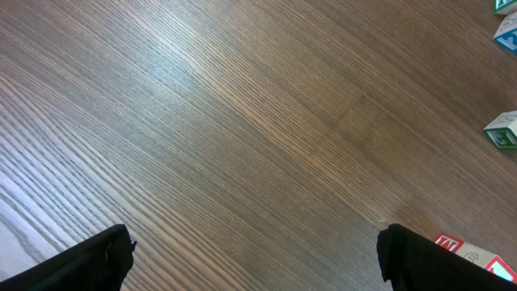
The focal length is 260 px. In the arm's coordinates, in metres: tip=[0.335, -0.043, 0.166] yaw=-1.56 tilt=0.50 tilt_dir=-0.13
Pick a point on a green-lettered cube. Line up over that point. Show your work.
Green-lettered cube: at (502, 128)
Spot straight below the gripper: (246, 185)
Error right in the picture ≈ 0.265 m
Error up in the picture ≈ 0.060 m
Picture right, in the arm's axes = (cos(yaw), sin(yaw)) = (cos(-1.56), sin(-1.56)) = (0.011, -1.000)
Picture up, in the arm's axes = (-sin(yaw), cos(yaw)) = (1.000, 0.011)
Move = error right × picture right + error up × picture up = 0.265 × (0.011, -1.000) + 0.060 × (1.000, 0.011) = (0.063, -0.264) m
New position = tip + move = (0.335, -0.043) + (0.063, -0.264) = (0.398, -0.307) m
Distance to move = √(0.063² + (-0.264)²) = 0.271 m
Lined up to begin with (within 0.02 m)? 0.271 ≥ 0.02, so no
